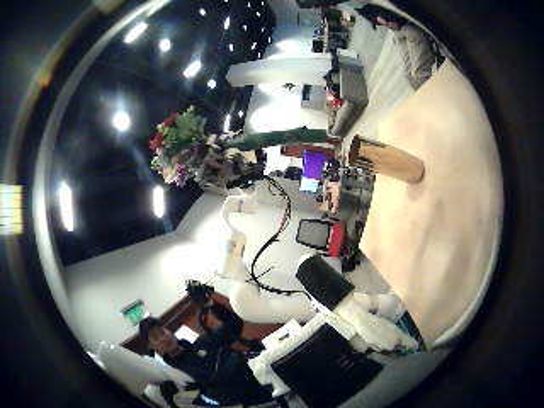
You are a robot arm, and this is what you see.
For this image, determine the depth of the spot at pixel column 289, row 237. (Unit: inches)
Approx. 88.5 inches
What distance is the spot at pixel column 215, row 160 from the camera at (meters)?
Approx. 0.276 meters
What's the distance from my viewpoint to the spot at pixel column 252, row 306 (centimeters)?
Approx. 31.3 centimeters
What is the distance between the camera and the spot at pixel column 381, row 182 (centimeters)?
Approx. 53.3 centimeters
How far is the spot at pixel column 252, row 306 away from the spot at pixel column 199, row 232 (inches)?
Approx. 90.4 inches
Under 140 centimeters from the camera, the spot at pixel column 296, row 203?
Nope
